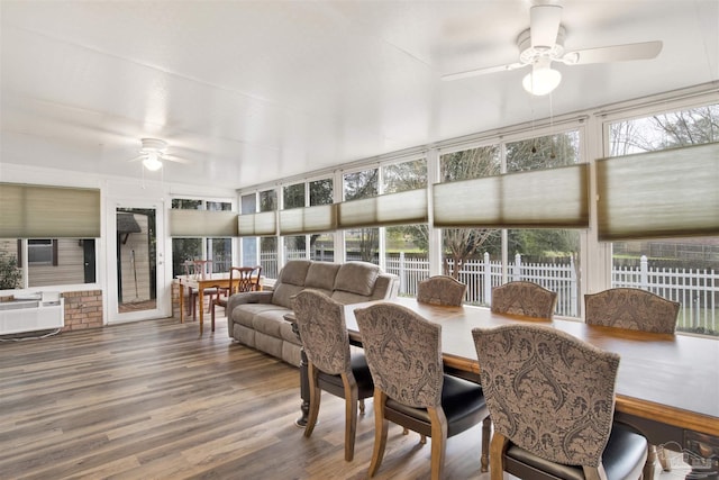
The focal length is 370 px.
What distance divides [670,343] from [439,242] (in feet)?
8.79

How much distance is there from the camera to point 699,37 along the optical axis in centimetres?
207

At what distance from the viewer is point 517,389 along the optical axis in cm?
144

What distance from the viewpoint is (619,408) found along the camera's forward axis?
4.30 feet

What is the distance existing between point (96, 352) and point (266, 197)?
12.5 ft

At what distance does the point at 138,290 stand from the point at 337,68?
235 inches

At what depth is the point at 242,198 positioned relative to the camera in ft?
25.9

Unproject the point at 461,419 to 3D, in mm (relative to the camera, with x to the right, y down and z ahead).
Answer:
(522, 924, 1927)

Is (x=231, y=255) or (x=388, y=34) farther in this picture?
(x=231, y=255)

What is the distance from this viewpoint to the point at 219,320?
6.46m

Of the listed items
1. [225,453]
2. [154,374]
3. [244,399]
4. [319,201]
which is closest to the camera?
[225,453]

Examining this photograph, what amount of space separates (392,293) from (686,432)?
3082 mm

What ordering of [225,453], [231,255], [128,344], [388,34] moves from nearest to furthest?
1. [388,34]
2. [225,453]
3. [128,344]
4. [231,255]

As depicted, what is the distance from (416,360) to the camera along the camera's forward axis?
1.83 metres

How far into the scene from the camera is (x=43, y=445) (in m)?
2.50

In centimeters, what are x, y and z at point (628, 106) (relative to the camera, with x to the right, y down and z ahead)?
(219, -109, 305)

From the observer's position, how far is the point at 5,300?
17.5 ft

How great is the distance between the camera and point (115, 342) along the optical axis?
5.11 m

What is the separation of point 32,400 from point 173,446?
1737mm

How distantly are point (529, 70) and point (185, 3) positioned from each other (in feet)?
6.83

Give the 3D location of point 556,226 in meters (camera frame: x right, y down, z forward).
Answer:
(1.74, -0.12, 3.31)

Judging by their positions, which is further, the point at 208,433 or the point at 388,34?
the point at 208,433

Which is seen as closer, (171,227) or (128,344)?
(128,344)
